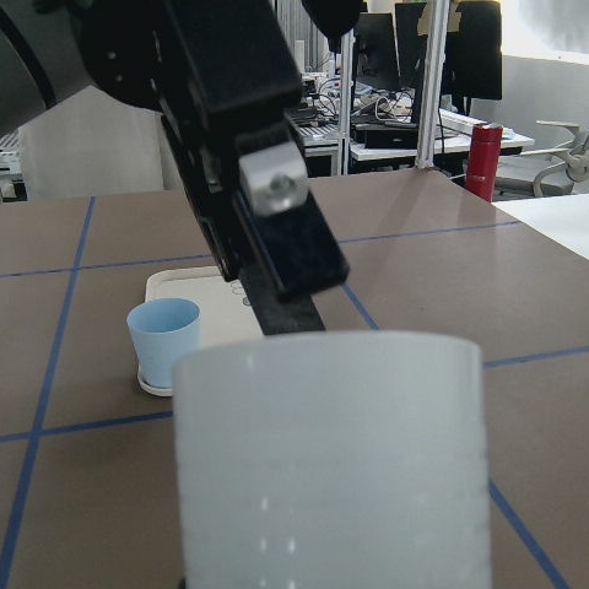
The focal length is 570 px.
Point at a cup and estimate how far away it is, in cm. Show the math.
Pixel: (161, 350)
Edge pixels: (163, 298), (163, 388)
Apparent size = 388 - 298 = 90 px
Real size ≈ 9.8 cm
Distance = focal length × real size / apparent size = 570 × 9.8 / 90 = 62.1 cm
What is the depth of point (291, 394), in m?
0.13
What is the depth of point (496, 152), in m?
1.26
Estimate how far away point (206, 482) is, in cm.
14.5
